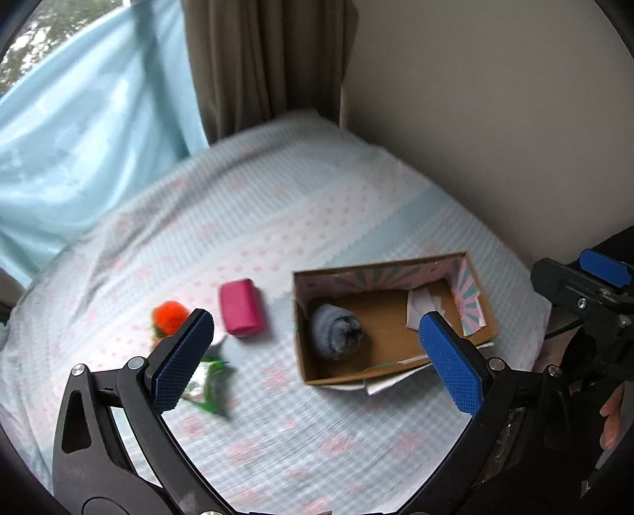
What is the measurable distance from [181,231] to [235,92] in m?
0.473

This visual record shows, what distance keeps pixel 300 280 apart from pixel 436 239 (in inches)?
13.75

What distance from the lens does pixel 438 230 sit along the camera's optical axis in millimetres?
545

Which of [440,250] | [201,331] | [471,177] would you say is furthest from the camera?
[471,177]

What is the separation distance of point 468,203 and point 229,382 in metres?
0.829

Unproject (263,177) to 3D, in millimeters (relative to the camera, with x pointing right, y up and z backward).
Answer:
(-146, 181, -635)

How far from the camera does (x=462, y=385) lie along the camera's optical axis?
0.221ft

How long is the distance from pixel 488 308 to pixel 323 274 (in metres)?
0.289

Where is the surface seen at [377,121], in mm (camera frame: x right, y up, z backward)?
(226, 463, -822)

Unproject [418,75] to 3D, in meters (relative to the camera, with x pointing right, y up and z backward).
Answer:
(0.314, 0.522, -0.575)

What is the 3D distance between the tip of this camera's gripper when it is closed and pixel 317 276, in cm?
25.3

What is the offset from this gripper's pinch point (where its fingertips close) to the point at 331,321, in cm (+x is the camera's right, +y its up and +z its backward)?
(2.2, -8.2, -22.6)

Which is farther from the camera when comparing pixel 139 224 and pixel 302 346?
pixel 139 224

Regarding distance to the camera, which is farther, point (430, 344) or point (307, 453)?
point (307, 453)

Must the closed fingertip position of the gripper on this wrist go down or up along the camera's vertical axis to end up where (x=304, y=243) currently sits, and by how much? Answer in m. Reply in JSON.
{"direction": "up", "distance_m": 0.036}

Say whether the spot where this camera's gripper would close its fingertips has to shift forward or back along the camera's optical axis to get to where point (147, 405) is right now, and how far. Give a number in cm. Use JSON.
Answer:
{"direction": "back", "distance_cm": 8.4}

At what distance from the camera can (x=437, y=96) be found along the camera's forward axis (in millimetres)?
575

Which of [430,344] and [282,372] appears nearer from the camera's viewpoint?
[430,344]

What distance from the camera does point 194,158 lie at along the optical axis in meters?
0.615

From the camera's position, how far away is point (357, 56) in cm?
69.0

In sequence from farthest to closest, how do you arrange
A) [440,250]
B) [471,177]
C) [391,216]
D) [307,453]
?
[471,177] > [391,216] > [440,250] > [307,453]

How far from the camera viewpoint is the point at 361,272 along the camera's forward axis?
0.390m

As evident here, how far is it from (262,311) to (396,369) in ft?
0.868

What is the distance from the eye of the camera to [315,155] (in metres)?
0.690

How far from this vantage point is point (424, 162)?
2.479ft

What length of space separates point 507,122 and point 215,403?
923 mm

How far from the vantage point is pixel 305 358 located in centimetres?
32.5
